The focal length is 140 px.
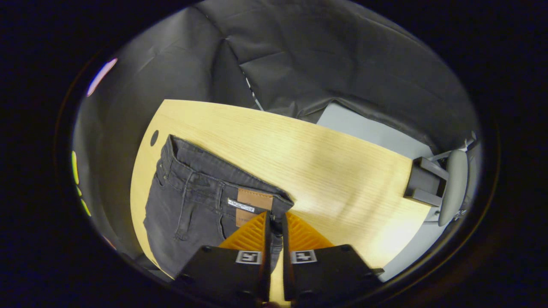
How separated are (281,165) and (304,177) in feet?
0.097

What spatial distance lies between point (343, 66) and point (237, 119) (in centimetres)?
70.2

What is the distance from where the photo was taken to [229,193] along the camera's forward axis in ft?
0.496

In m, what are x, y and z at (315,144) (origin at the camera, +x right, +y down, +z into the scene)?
(0.045, -0.016, 0.147)

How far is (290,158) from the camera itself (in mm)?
151

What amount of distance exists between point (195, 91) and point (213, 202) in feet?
1.783

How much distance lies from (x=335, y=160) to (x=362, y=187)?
0.045 metres

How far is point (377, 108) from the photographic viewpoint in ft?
2.323

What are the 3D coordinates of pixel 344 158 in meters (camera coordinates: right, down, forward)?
(0.076, 0.001, 0.134)

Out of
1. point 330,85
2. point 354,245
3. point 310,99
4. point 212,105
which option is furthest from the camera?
point 310,99

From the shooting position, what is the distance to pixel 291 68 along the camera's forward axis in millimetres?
604

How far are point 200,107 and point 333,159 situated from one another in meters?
0.259

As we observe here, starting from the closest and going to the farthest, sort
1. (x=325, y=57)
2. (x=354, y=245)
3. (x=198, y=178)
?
(x=354, y=245) < (x=198, y=178) < (x=325, y=57)

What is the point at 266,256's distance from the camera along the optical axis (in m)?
0.067

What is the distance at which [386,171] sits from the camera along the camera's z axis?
11.5 centimetres

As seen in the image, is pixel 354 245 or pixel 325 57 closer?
pixel 354 245

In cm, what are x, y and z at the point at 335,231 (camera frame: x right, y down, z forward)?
(6.4, 9.0, 11.6)

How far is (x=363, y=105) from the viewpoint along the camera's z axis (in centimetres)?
75.8

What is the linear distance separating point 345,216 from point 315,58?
2.488 feet

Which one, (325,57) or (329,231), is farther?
(325,57)

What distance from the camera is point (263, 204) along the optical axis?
139 mm

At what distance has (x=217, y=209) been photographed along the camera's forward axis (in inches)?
5.98
